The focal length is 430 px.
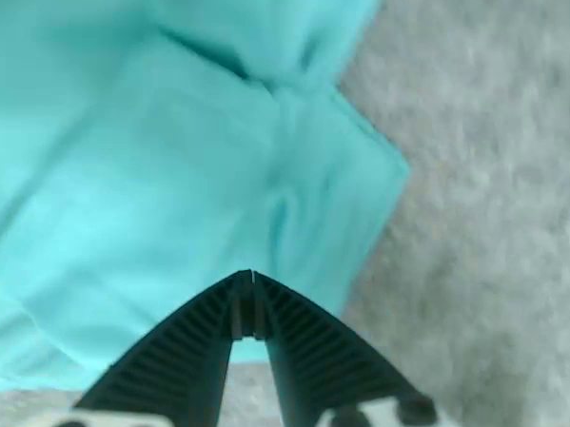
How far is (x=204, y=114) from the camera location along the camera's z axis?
6.19 inches

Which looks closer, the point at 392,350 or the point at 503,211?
the point at 503,211

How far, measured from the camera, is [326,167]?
16.8cm

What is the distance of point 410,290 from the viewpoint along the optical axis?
0.194 metres

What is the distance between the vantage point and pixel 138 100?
0.507 ft

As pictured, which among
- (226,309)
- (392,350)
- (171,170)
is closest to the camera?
(226,309)

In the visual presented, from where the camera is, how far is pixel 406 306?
0.649ft

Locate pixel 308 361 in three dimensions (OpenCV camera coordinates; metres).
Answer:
(0.005, 0.032, 0.094)

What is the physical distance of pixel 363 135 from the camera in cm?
16.3

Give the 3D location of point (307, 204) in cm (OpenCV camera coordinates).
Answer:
(0.9, -0.3, 17.4)

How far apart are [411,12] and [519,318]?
0.145 m

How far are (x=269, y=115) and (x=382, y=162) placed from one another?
0.047m

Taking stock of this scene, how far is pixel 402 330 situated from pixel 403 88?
0.365 ft

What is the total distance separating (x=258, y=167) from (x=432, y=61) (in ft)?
0.241

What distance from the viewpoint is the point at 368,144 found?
164 millimetres

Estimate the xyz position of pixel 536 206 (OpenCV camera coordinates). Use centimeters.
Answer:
(10.3, -0.3, 17.8)

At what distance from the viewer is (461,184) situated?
0.567ft

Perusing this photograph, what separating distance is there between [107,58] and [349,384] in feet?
0.430

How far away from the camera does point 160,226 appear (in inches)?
6.89

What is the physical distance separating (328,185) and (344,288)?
0.050 m

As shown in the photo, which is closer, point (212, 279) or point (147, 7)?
point (147, 7)

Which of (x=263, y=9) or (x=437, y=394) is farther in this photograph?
(x=437, y=394)

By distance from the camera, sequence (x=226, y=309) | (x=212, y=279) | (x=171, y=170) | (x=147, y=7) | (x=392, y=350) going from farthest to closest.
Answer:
1. (x=392, y=350)
2. (x=212, y=279)
3. (x=171, y=170)
4. (x=147, y=7)
5. (x=226, y=309)
